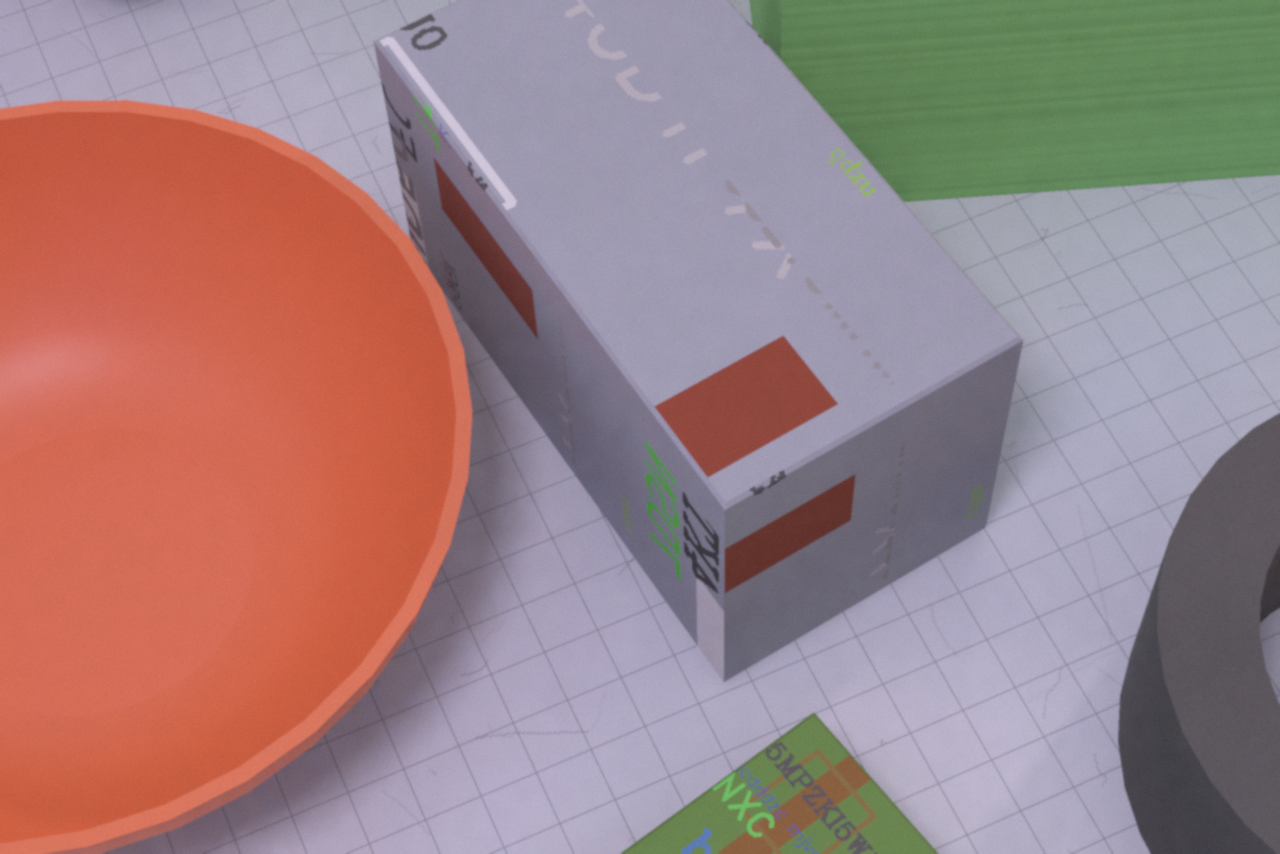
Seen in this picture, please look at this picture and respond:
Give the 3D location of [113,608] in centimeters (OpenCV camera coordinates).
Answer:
(-10.6, 3.7, 47.9)

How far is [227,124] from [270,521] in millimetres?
81

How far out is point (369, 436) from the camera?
1.576 ft

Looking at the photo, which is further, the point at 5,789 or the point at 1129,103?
the point at 1129,103

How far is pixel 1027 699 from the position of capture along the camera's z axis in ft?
1.534

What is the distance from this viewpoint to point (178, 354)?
1.653ft

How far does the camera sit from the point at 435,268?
0.517 m

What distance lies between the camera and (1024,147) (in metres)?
0.517

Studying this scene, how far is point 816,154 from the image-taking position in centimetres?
44.9

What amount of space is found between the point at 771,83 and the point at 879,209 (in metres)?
0.036

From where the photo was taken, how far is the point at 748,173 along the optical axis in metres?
0.447

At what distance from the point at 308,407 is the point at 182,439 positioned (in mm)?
29

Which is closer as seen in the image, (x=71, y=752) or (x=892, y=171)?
(x=71, y=752)

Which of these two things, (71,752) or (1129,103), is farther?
(1129,103)

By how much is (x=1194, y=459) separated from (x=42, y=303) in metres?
0.244

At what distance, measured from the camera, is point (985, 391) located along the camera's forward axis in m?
0.435

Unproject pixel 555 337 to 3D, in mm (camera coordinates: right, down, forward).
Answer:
(-16, -17, 455)

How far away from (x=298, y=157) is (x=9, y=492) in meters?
0.094

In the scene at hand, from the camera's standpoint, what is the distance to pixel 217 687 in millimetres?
468

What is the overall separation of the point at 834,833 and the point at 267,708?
113mm

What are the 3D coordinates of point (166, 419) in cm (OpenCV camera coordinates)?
(-10.0, -0.2, 50.1)
